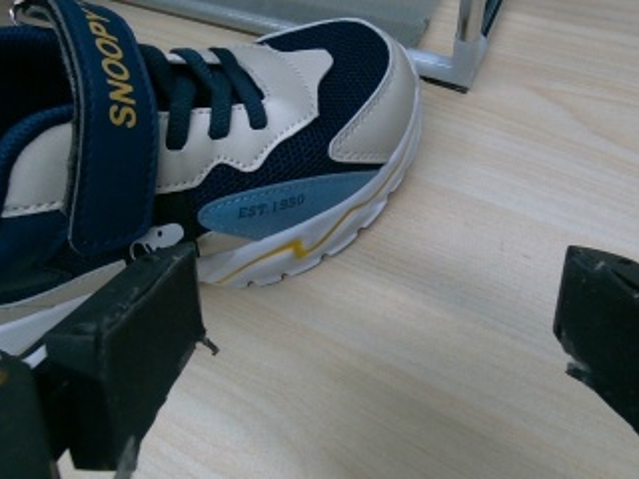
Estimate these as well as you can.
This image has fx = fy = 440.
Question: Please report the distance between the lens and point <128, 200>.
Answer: 12.4cm

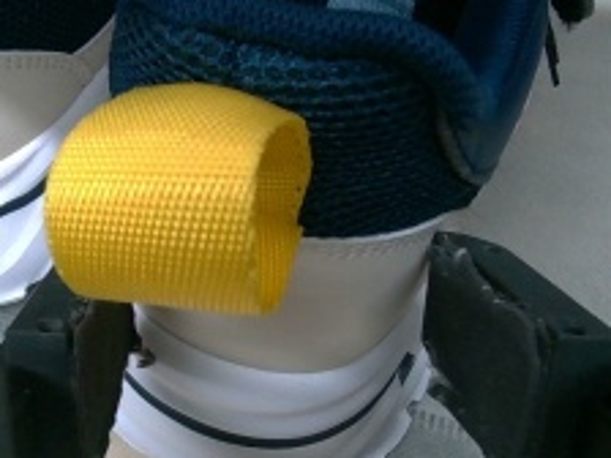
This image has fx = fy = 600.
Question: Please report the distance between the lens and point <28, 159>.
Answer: 13.3cm

